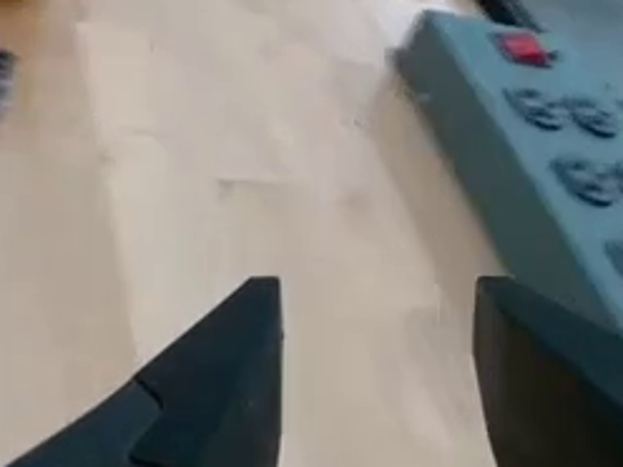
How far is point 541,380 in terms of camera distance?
8.2 cm

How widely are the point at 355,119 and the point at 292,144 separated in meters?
0.049

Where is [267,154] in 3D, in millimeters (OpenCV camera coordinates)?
(-20, -36, 362)

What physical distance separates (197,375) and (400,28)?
1.463 ft

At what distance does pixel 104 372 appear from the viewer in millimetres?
257

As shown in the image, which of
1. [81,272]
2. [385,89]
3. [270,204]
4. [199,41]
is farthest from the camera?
[385,89]

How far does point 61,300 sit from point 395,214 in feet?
0.528

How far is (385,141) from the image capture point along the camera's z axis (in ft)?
1.334

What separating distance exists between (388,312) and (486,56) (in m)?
0.172

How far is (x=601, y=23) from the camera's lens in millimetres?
2958

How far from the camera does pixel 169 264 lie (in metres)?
0.297

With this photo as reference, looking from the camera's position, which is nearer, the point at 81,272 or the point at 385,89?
the point at 81,272

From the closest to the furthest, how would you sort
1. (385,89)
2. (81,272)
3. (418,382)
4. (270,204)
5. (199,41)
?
(81,272), (418,382), (270,204), (199,41), (385,89)

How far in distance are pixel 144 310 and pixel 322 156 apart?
13.2 centimetres

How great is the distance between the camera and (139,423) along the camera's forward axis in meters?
0.067

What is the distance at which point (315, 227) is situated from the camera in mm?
343

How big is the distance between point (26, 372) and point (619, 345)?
20.1 centimetres

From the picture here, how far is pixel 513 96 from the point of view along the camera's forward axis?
0.404 meters

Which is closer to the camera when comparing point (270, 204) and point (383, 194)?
point (270, 204)

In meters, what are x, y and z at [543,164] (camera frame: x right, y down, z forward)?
(0.107, -0.032, 0.377)

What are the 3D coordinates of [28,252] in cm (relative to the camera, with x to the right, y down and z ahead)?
(-9.6, 0.6, 27.5)

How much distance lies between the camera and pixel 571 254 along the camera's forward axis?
0.343 metres

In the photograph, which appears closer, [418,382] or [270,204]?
[418,382]
